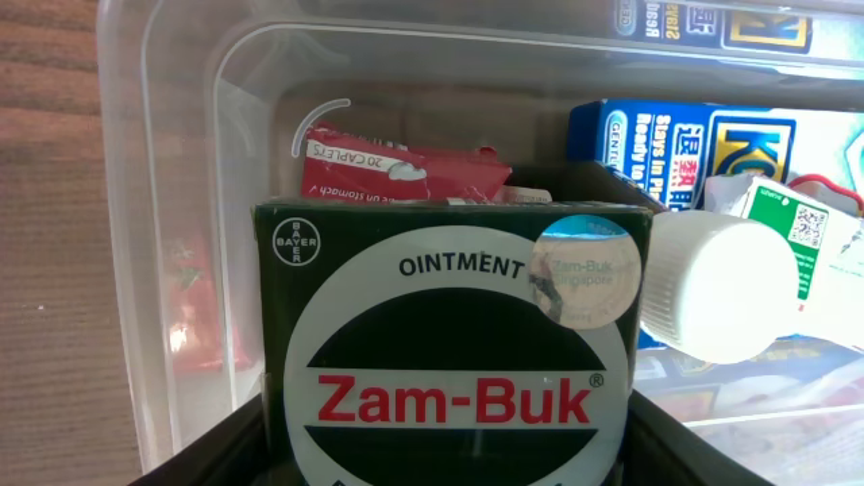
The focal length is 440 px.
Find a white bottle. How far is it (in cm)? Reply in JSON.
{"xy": [721, 272], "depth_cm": 8.3}
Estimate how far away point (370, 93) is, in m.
0.173
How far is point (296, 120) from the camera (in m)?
0.171
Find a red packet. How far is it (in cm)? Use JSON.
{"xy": [361, 170], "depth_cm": 14.1}
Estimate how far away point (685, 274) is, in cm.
8.4
